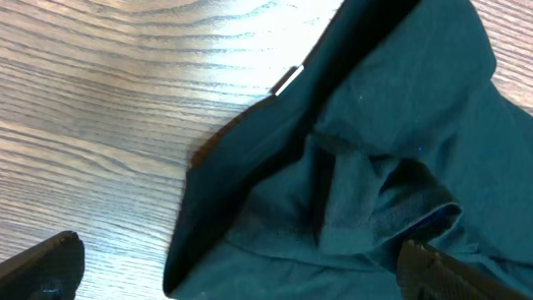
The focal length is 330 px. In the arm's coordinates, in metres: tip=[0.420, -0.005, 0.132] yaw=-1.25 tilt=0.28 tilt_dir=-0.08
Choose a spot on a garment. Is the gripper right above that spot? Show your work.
Garment: pixel (390, 155)
Going straight down, the gripper lands at: (219, 144)
Offset right in the picture: about 0.121 m
Offset up in the picture: about -0.009 m
Picture right, in the arm's axes = (cos(yaw), sin(yaw)) = (cos(-1.25), sin(-1.25)) = (0.315, -0.949)
Picture up, in the arm's axes = (-sin(yaw), cos(yaw)) = (0.949, 0.315)
Move = offset right * picture right + offset up * picture up = 0.121 * (0.315, -0.949) + (-0.009) * (0.949, 0.315) = (0.030, -0.118) m
Target = tip + move = (0.420, -0.005) + (0.030, -0.118) = (0.450, -0.123) m
Distance to move = sqrt(0.030^2 + (-0.118)^2) = 0.122 m
Lined up (within 0.02 m)? 0.122 >= 0.02, so no
